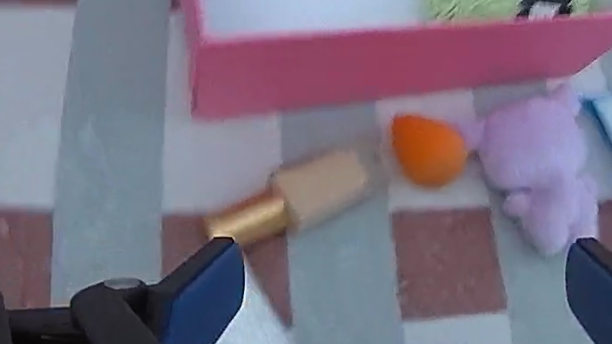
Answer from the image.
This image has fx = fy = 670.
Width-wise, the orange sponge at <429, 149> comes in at 4.6 centimeters.
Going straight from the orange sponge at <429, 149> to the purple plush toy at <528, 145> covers 6.6 centimeters.
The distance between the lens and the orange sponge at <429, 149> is 40.1 centimeters.
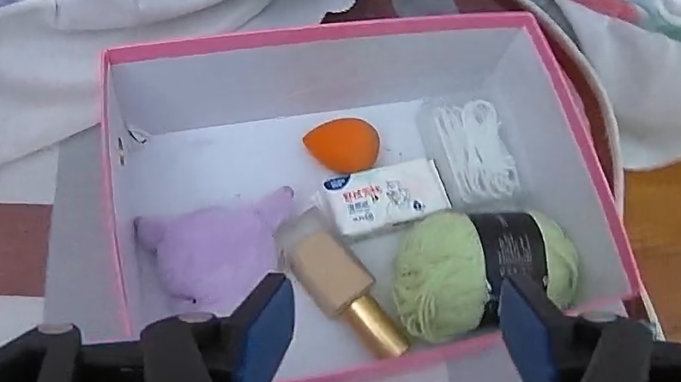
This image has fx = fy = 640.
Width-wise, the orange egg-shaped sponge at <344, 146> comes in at 5.0 centimeters.
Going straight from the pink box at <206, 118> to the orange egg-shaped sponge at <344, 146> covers 10.2 centimeters.
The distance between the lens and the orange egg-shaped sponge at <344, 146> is 44.6 centimeters.
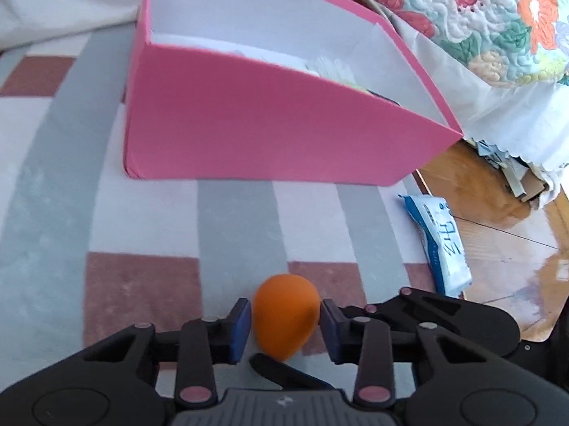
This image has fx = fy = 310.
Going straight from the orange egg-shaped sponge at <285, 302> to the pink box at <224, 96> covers 11.6 centimeters.
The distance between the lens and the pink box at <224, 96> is 14.9 centimeters.
